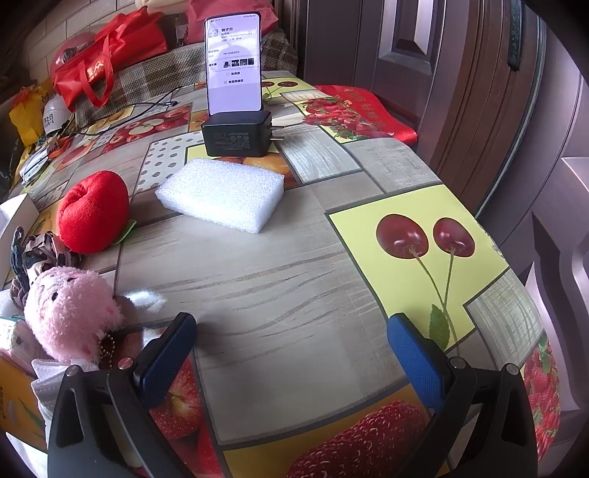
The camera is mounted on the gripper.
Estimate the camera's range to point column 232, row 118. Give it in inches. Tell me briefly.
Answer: Point column 232, row 118 lies at roughly 7.5 inches from the camera.
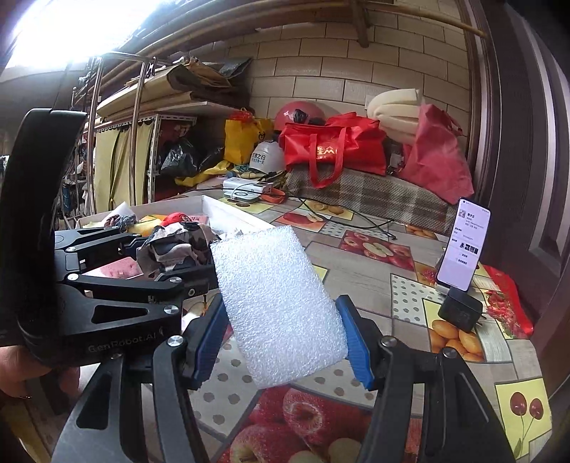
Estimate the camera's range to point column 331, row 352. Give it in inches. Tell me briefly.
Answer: Point column 331, row 352 lies at roughly 3.5 inches from the camera.
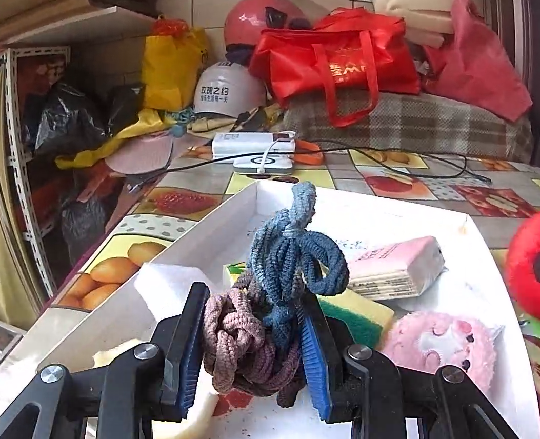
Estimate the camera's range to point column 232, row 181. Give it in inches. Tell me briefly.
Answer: Point column 232, row 181 lies at roughly 18.7 inches from the camera.
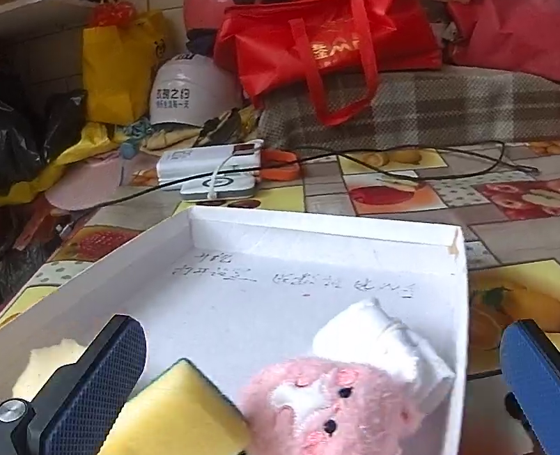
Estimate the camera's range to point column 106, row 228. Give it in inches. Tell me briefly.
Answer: Point column 106, row 228 lies at roughly 18.0 inches from the camera.
